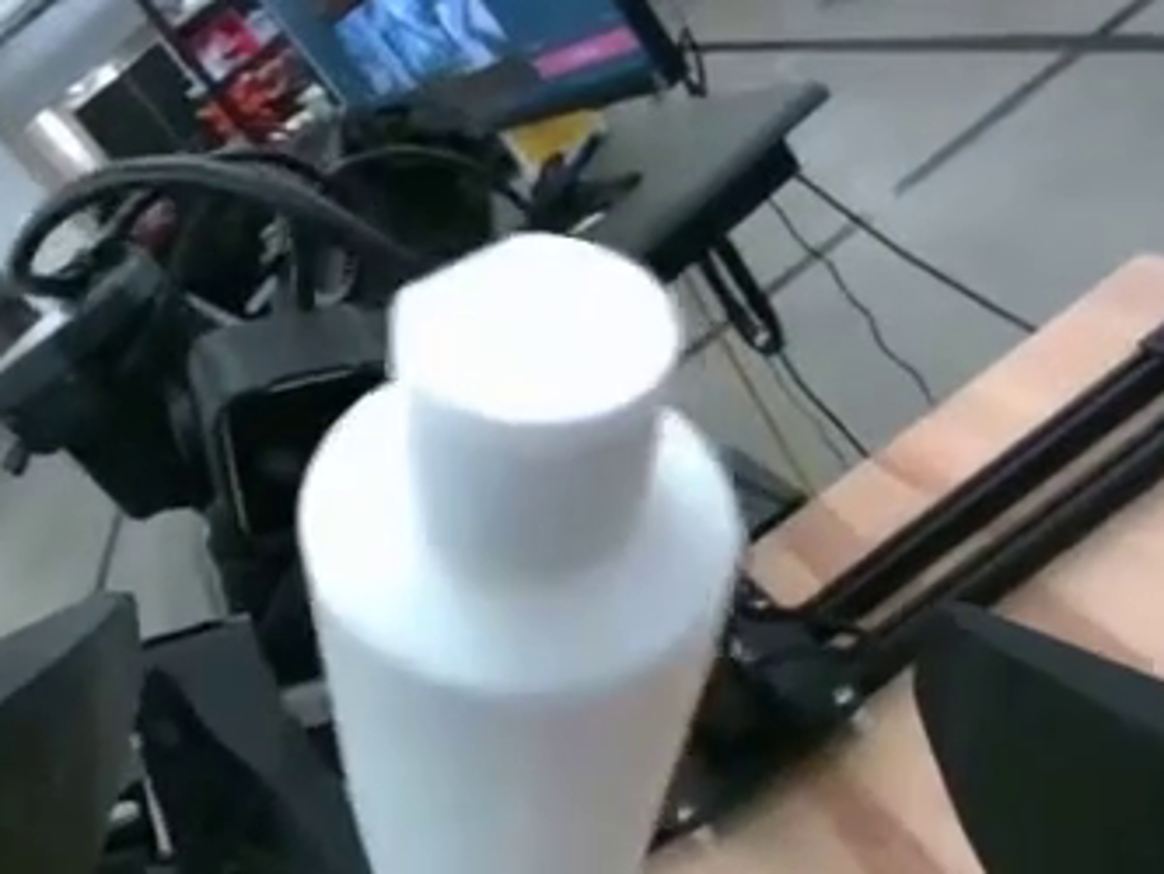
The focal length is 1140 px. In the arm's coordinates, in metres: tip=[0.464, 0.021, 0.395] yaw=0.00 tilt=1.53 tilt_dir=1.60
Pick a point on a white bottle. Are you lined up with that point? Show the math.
White bottle: pixel (522, 536)
Where the gripper would land if it went straight down: (537, 645)
Gap right in the picture ≈ 0.005 m
Gap up in the picture ≈ 0.003 m
Picture right, in the arm's axes = (cos(yaw), sin(yaw)) = (cos(0.00), sin(0.00)) = (1.000, 0.000)
Picture up, in the arm's axes = (-sin(yaw), cos(yaw)) = (0.000, 1.000)
Move = gap right × picture right + gap up × picture up = 0.005 × (1.000, 0.000) + 0.003 × (0.000, 1.000) = (0.005, 0.003) m
Target = tip + move = (0.464, 0.021) + (0.005, 0.003) = (0.469, 0.024) m
Length of the move = √(0.005² + 0.003²) = 0.006 m
Lined up (within 0.02 m)? 0.006 < 0.02, so yes
